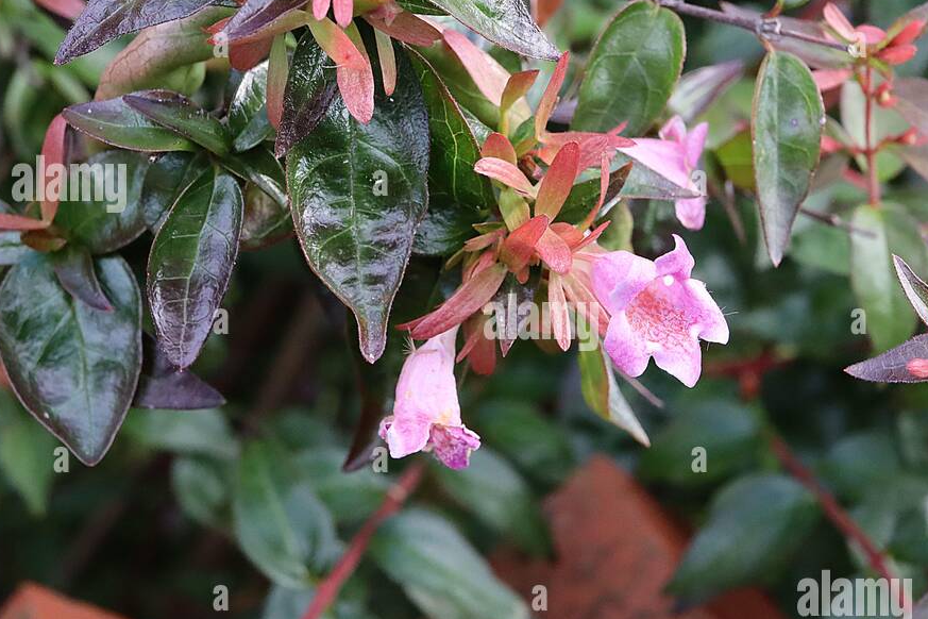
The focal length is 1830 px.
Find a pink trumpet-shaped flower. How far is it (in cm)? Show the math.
Pixel: (657, 313)
Opposite edges: (611, 253), (698, 378)
Apparent size = sqrt((698 - 611)^2 + (378 - 253)^2) = 152 px
Physical size ≈ 2.3 cm
Depth = focal length * physical size / apparent size = 1830 * 2.3 / 152 = 27.7 cm
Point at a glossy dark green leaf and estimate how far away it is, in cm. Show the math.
Pixel: (365, 202)
Opposite edges: (365, 356), (403, 57)
Apparent size = sqrt((403 - 365)^2 + (356 - 57)^2) = 301 px
Physical size ≈ 4.6 cm
Depth = focal length * physical size / apparent size = 1830 * 4.6 / 301 = 28.0 cm
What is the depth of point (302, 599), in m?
0.423
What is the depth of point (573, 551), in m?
0.476
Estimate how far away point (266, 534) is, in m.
0.421
